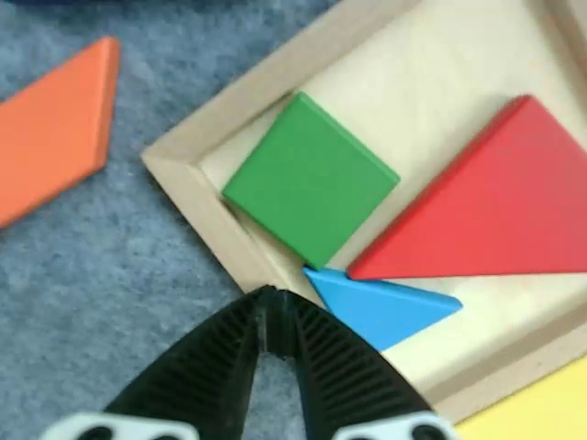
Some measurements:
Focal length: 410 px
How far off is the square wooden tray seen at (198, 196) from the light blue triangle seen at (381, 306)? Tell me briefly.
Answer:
The distance is about 62 millimeters.
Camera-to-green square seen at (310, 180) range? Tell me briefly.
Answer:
It's roughly 113 millimeters from the lens.
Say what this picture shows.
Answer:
It shows a robot gripper over a wooden tray with colourful flat geometric puzzle pieces in and around it.
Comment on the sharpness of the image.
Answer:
Slightly soft and blurry
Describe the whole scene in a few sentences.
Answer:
A light wooden tray sits on a mottled blue-grey surface, holding a green square, a red triangle and a blue triangle. An orange piece lies outside the tray on the left, and part of a yellow piece shows at the lower right. Black gripper fingers reach in from the bottom edge.
